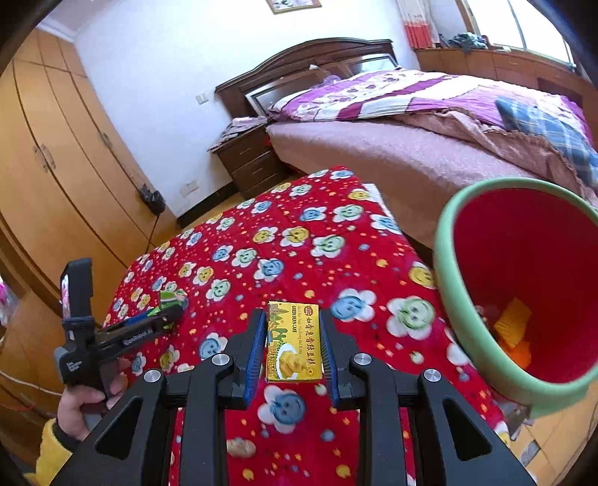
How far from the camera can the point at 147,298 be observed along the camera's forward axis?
344mm

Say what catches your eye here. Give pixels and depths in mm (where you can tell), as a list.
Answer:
- yellow bean-cake box (293,344): 104 mm
- red bin (523,292)

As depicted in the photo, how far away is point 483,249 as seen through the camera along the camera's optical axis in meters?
0.22

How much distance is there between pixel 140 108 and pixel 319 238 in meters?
2.08

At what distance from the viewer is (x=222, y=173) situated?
192.8 centimetres

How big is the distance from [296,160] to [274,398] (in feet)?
4.62

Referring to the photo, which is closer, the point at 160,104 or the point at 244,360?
the point at 244,360

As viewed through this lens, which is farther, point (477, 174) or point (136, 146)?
point (136, 146)

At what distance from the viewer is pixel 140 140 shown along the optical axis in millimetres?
1469

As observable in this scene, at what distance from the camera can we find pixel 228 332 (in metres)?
0.22

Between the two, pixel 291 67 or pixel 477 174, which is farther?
pixel 291 67

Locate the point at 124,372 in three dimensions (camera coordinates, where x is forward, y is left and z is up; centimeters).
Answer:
(23.4, 24.4, -16.8)

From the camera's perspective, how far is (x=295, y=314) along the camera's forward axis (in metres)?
0.11

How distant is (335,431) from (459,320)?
11.1 centimetres

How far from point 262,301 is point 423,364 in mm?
164

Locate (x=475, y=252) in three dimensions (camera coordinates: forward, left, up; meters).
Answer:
(0.220, -0.223, 0.004)

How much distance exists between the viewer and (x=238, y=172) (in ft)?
5.48

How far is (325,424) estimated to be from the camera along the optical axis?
12.7 cm
